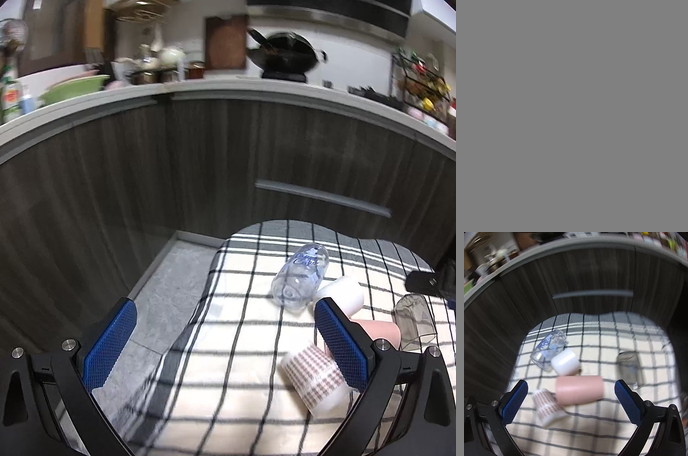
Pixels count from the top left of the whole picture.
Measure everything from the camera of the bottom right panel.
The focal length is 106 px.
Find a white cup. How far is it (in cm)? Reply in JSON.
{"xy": [565, 363], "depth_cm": 25.7}
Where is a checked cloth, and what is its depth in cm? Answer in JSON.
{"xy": [586, 430], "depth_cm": 20.6}
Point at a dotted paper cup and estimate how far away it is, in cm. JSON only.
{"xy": [548, 406], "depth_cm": 20.8}
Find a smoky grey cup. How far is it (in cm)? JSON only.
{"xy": [630, 368], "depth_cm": 26.8}
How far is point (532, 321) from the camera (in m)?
0.970
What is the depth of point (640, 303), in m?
0.602
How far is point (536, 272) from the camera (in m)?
0.536
